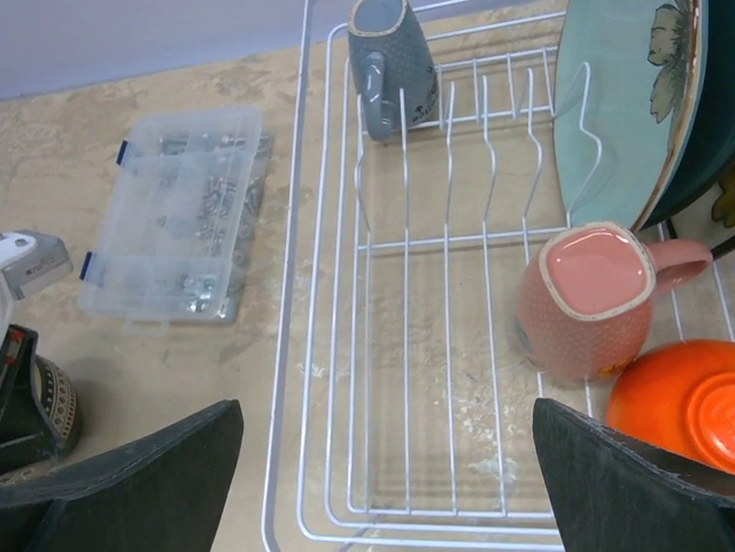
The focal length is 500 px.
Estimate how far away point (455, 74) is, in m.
0.461
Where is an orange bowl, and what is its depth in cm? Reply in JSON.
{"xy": [709, 399], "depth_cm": 25.0}
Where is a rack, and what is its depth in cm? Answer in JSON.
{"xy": [404, 465], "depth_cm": 35.6}
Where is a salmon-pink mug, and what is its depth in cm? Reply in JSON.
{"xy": [596, 275], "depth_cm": 24.2}
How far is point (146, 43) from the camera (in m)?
0.549
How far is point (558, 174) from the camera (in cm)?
40.1
